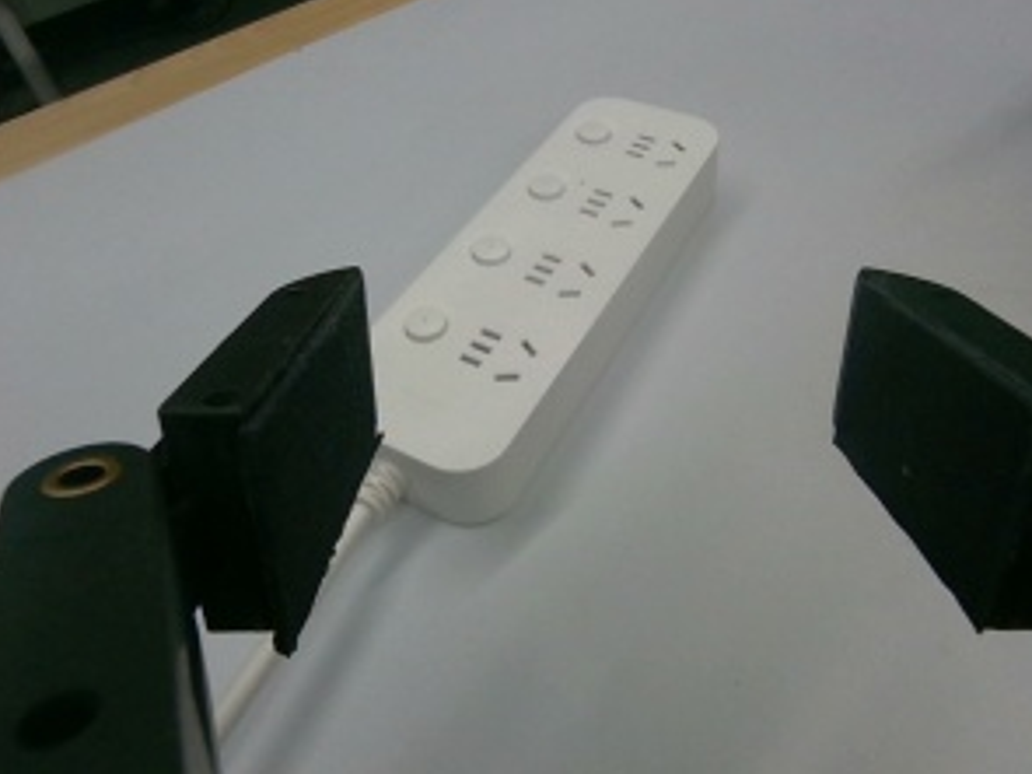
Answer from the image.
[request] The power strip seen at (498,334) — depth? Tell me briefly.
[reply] Somewhere near 10.2 inches.
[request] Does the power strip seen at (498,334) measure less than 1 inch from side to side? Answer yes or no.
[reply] no
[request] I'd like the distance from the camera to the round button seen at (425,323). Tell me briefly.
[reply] 10.4 inches or so.
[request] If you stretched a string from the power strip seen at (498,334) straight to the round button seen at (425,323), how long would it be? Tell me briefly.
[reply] About 1.0 inches, straight-line.
